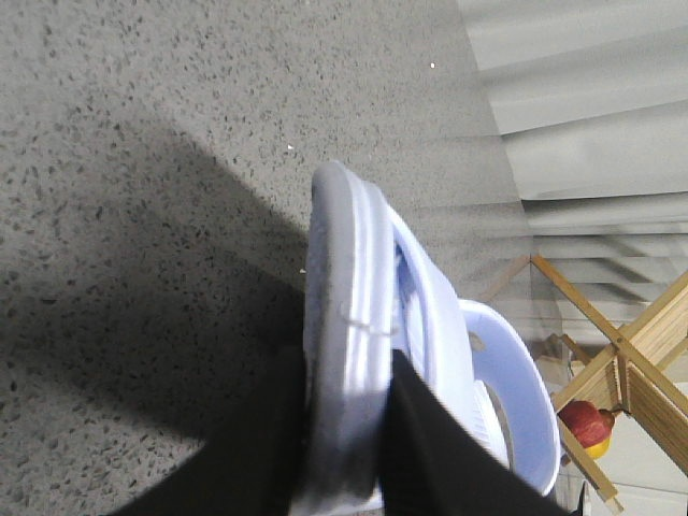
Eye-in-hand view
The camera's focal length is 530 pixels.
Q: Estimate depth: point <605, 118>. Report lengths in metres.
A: ~0.704 m
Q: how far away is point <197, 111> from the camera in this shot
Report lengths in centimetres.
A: ~20.5 cm
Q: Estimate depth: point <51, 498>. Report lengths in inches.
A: ~5.9 in
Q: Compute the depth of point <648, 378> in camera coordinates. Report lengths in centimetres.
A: ~78.9 cm
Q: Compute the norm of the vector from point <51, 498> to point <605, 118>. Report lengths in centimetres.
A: ~73.5 cm
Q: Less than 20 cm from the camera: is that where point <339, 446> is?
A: Yes
